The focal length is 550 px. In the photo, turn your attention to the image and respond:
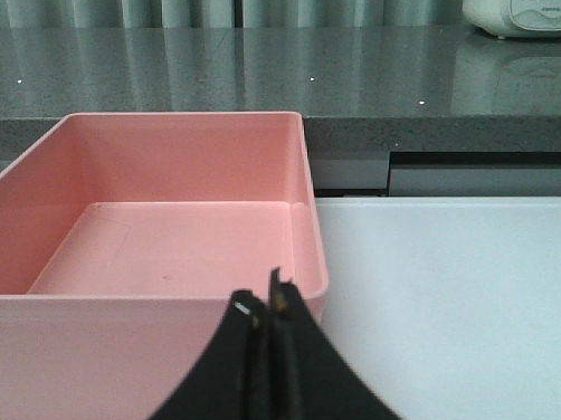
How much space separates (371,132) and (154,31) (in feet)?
2.092

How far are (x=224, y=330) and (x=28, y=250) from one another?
1.326ft

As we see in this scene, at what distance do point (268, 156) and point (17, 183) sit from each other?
24.2 centimetres

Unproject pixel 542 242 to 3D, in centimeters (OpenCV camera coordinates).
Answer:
(24.2, 3.0, 52.8)

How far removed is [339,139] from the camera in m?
0.581

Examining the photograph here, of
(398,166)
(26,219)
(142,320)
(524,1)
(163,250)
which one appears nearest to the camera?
(142,320)

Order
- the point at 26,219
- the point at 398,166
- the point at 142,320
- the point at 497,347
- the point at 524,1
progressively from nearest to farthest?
the point at 142,320 < the point at 497,347 < the point at 26,219 < the point at 398,166 < the point at 524,1

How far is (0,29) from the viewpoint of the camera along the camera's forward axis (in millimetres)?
1063

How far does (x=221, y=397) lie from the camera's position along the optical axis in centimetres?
7.5

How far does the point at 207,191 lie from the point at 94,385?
302 mm

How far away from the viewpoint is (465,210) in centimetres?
58.5

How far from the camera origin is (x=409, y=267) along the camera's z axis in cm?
48.8

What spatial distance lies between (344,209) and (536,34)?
21.94 inches

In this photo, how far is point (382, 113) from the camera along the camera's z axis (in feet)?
1.910

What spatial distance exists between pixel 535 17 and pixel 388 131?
1.605ft

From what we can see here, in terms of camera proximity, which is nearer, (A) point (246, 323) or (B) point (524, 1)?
(A) point (246, 323)

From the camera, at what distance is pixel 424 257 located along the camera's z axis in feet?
1.650

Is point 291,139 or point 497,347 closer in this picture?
point 497,347

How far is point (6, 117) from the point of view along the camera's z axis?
22.10 inches

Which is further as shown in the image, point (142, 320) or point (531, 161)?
point (531, 161)

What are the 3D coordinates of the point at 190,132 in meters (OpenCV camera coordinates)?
(-0.092, -0.079, 0.554)

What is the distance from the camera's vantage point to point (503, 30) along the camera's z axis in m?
0.925

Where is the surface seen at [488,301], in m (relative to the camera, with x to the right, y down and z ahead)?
(0.164, 0.071, 0.449)
